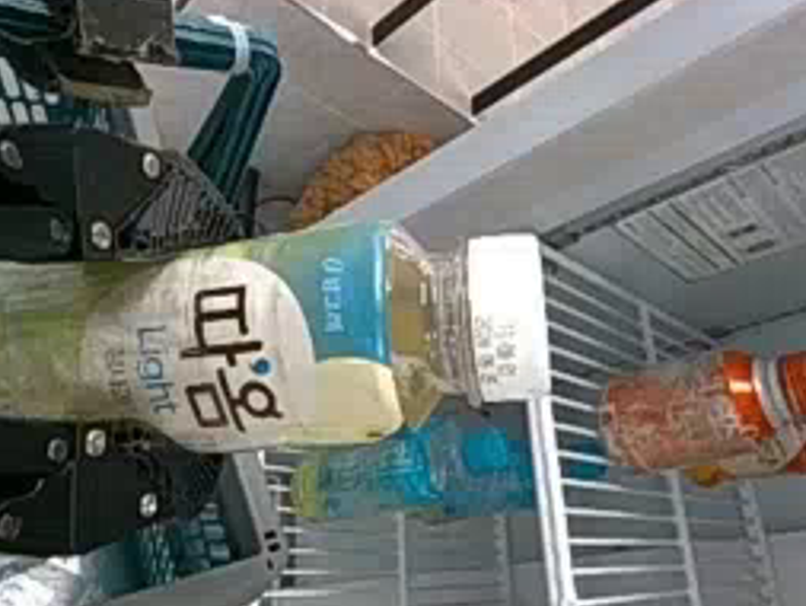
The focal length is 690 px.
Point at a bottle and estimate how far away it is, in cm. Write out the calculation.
Location: (294, 339)
Opposite edges: (202, 250), (218, 447)
Apparent span = √((218 - 202)² + (447 - 250)²) = 198 px
Real span ≈ 4.5 cm
Distance from the camera = focal length · real span / apparent span = 690 · 4.5 / 198 = 15.7 cm
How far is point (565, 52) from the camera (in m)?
1.457
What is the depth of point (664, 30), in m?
0.342
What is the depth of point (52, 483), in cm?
12.7
